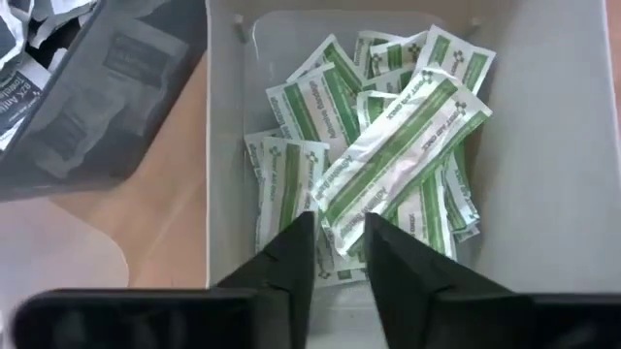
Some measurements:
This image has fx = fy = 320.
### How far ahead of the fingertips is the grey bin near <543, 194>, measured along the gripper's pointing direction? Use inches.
0.6 in

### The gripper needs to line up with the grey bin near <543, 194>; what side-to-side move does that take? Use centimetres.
8.0 cm to the right

